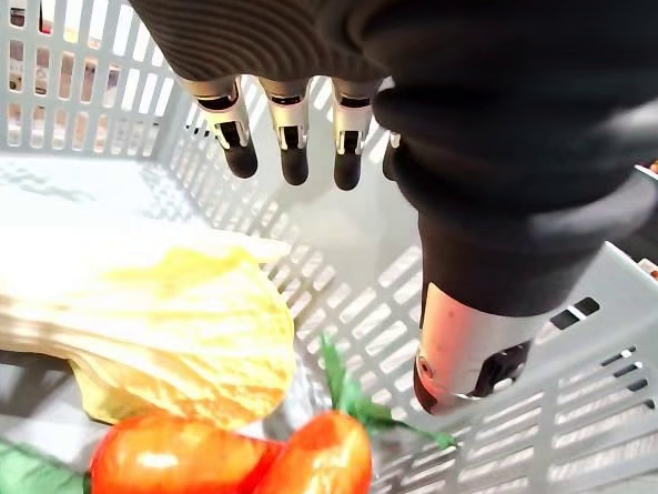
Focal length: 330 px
- more remote of pixel (38, 27) and pixel (226, 111): Pixel (38, 27).
- more remote of pixel (562, 377) and pixel (17, 37): Pixel (17, 37).
- estimated 3D distance, pixel (38, 27) to pixel (17, 37): 1.5 cm.
- pixel (229, 394) depth value: 18.0 cm.
- pixel (585, 334) depth estimate: 18.1 cm.
